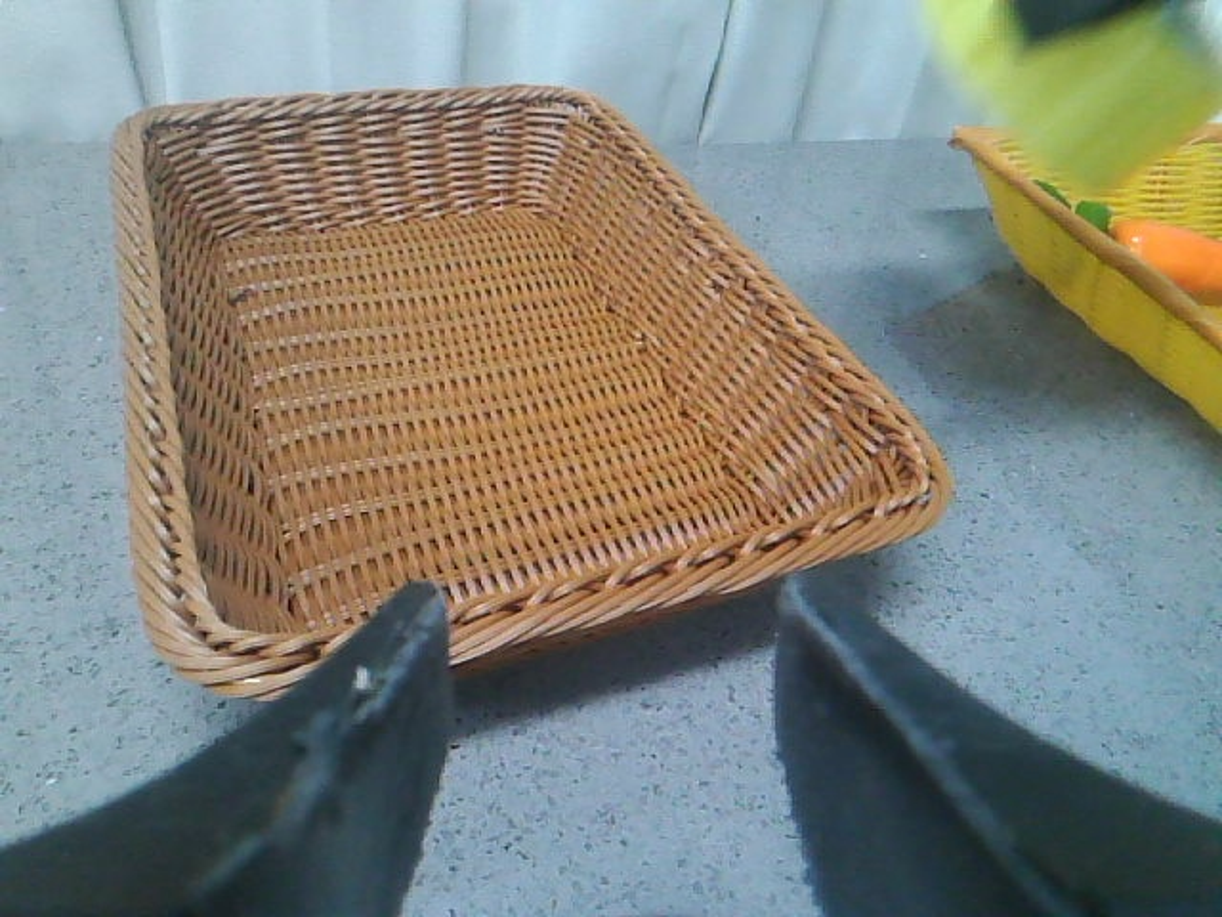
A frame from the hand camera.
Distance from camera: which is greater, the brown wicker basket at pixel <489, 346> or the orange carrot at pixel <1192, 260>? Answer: orange carrot
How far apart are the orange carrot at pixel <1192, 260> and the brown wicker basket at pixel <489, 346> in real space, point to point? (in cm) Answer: 37.9
